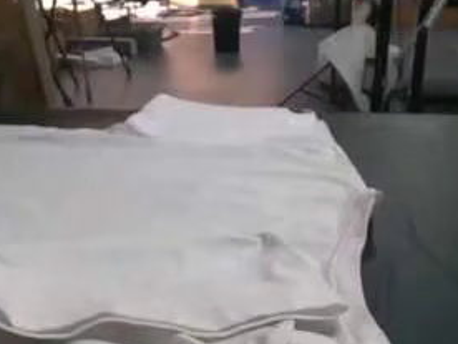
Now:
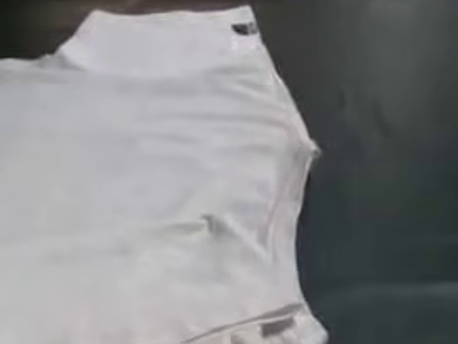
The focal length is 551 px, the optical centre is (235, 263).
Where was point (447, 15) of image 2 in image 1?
out of view
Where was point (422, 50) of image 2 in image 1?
out of view
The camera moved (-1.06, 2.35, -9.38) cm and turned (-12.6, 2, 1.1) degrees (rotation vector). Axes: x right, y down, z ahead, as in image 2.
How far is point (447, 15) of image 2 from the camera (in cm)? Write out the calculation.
Match in image 1: out of view, so can't triangulate
Depth ≈ 59.0 cm
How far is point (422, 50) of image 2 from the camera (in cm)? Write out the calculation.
Match in image 1: out of view, so can't triangulate
Depth ≈ 53.2 cm
